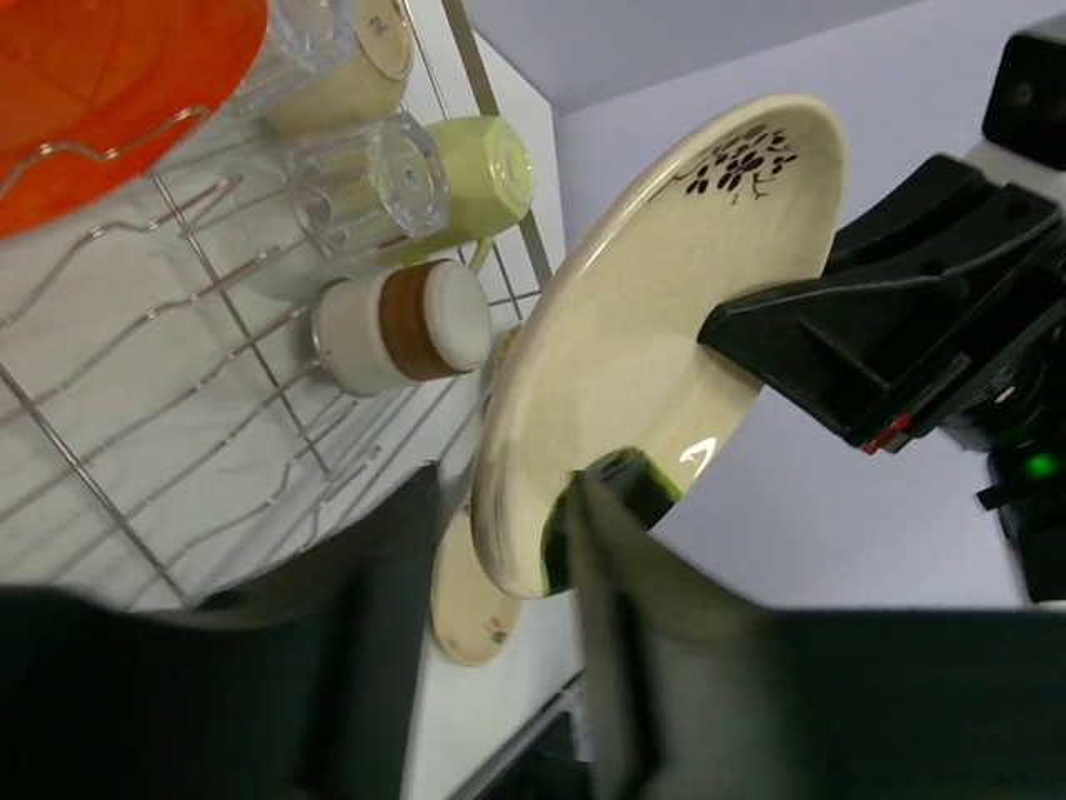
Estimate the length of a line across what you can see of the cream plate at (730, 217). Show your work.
True span ≈ 13.3 cm
Edge pixels: (506, 591), (797, 95)
Span in the image = sqrt((797 - 506)^2 + (591 - 95)^2) = 575 px
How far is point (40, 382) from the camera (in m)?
0.274
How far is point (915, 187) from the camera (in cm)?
23.4
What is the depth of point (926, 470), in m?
0.707
